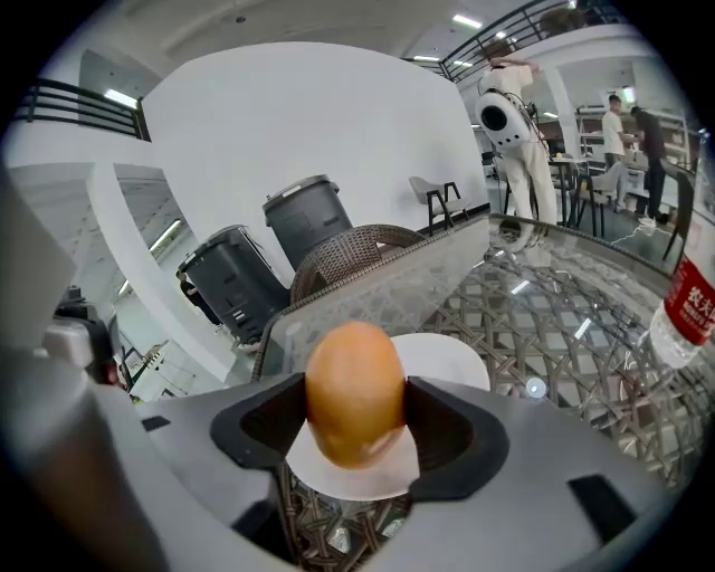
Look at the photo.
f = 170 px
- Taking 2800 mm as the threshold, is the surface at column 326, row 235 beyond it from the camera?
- no
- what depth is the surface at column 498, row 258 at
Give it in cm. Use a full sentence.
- The range from the camera to the surface at column 498, row 258 is 23.9 cm.
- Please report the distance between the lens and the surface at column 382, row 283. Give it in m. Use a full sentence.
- The surface at column 382, row 283 has a depth from the camera of 0.298 m.
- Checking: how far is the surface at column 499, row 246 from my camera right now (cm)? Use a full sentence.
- From the viewpoint of this photo, the surface at column 499, row 246 is 26.1 cm away.
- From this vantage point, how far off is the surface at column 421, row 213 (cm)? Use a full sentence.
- The range from the camera to the surface at column 421, row 213 is 198.6 cm.
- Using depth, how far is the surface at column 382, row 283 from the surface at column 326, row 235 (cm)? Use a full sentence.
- The distance separating the surface at column 382, row 283 and the surface at column 326, row 235 is roughly 99.1 cm.
